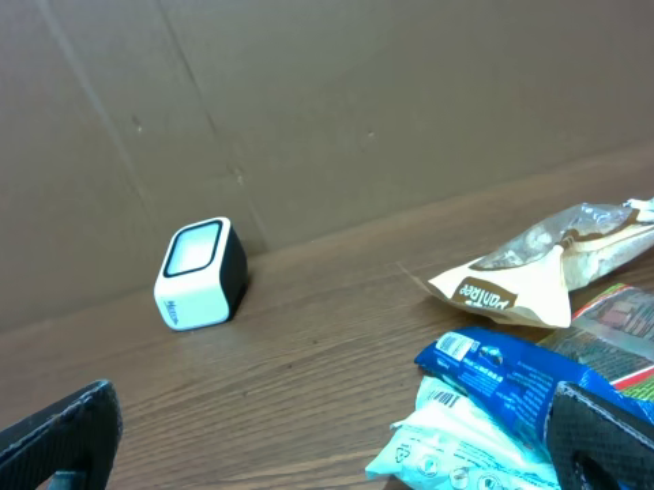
Forward gap along the gripper's axis between gripper tips and the tan packet at pixel [512, 286], in centimeters? Just the number. Answer: 22.0
Approach-axis distance from fingertips to the blue packet at pixel [506, 372], please. Report lengths in centimeters. Just the number. Answer: 12.9
The tan packet at pixel [512, 286] sideways from the fingers: how far, in centimeters? Just the number. Count right as positive. Answer: +13.6
